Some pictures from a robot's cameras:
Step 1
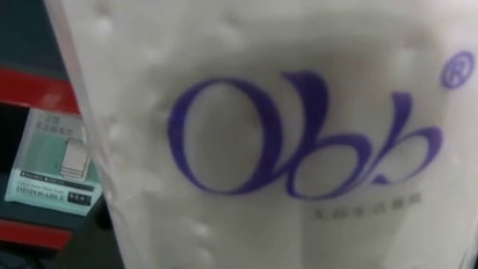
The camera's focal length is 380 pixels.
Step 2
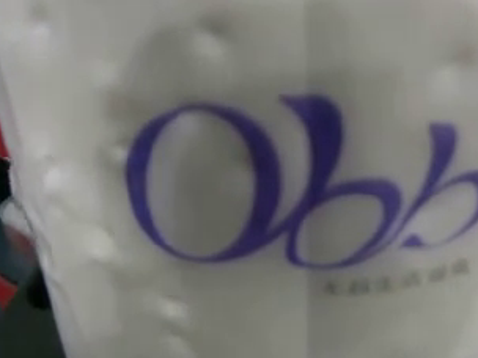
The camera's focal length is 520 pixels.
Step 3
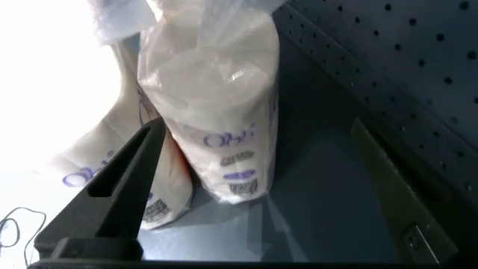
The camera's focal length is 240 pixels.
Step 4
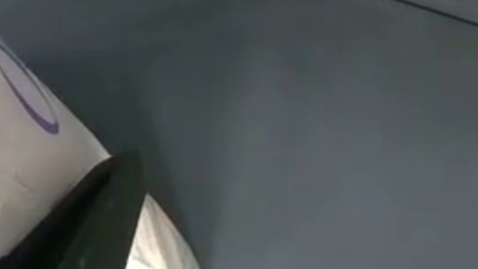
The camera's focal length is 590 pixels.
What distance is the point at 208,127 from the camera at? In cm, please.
25.1

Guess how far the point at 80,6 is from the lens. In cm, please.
28.5

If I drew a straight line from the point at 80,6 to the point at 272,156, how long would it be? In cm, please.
11.4

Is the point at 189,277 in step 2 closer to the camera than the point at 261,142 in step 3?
Yes.

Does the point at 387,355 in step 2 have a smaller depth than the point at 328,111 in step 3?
Yes.

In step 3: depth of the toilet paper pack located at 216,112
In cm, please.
12.0

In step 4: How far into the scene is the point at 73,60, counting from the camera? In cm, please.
27.4

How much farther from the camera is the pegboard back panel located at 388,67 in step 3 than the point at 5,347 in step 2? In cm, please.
16.7

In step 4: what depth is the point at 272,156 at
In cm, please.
24.1

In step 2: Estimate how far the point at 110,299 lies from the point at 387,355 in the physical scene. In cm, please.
3.4

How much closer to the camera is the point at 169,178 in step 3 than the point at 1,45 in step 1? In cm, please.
25.1

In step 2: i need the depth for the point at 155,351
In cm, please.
6.4

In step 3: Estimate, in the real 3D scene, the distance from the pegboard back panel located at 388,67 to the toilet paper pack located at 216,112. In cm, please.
21.2

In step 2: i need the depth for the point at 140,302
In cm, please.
6.1

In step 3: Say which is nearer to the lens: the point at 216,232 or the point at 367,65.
point at 216,232

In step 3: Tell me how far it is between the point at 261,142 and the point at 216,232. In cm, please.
11.7

